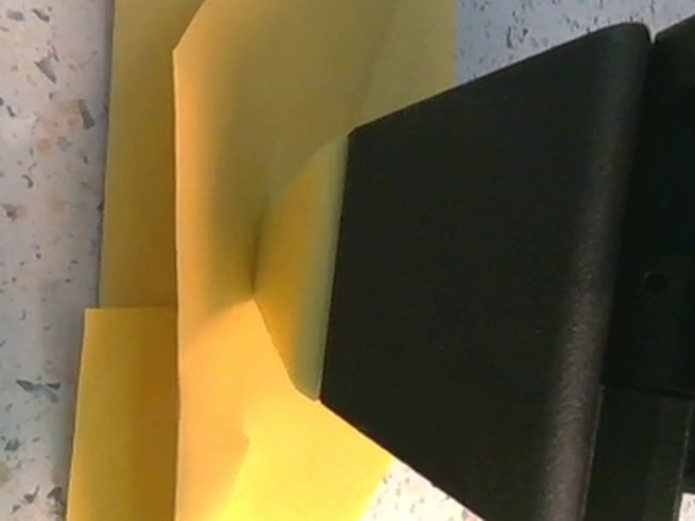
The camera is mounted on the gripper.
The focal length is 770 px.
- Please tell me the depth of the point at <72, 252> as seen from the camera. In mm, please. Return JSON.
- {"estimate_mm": 120}
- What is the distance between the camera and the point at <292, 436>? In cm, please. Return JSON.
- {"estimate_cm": 14.7}
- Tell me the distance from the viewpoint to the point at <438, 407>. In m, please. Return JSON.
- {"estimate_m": 0.094}
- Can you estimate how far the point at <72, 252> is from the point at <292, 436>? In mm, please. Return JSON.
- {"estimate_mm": 55}
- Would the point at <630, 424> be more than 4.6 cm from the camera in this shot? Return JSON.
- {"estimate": true}
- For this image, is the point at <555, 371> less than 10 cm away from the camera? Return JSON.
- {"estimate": true}
